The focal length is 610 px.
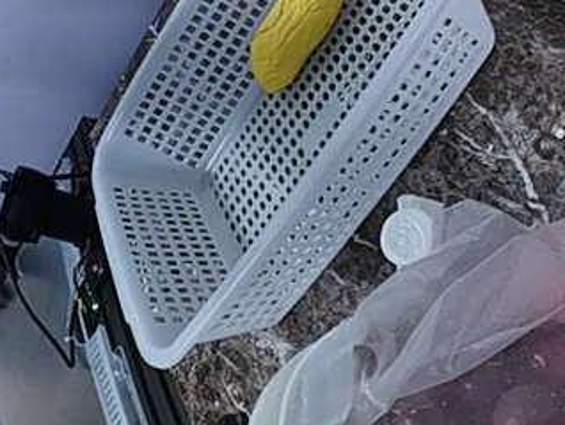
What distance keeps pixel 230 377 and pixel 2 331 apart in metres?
0.632

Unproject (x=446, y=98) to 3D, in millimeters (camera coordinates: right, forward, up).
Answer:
(104, 368, 69)

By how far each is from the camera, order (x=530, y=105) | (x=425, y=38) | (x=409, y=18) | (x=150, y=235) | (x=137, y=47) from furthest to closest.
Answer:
(x=137, y=47), (x=150, y=235), (x=409, y=18), (x=530, y=105), (x=425, y=38)

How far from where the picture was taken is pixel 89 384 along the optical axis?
0.675m

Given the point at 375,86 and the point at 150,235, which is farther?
the point at 150,235

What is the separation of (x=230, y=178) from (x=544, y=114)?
300 millimetres

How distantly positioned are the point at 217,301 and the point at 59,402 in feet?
1.572

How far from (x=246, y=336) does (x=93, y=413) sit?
0.899 feet

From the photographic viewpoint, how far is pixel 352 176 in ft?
1.210

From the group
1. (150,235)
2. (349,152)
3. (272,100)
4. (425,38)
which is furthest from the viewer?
(272,100)

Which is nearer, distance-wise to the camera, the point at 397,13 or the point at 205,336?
the point at 205,336

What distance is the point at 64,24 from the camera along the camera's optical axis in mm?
784

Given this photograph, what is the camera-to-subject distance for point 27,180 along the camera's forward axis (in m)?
0.668

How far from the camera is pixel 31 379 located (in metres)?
0.812

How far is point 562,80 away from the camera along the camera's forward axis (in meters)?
0.334

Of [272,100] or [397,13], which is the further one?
[272,100]

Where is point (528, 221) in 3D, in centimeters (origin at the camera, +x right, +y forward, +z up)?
(14.2, 33.4, -0.8)

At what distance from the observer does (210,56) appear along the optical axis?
1.717 ft

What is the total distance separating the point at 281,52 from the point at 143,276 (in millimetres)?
208

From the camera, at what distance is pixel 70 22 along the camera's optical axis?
78.7 cm

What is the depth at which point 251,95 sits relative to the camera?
0.546 m

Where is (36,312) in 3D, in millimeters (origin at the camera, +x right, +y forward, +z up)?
(-363, 852, -156)

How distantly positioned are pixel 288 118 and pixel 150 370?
286mm
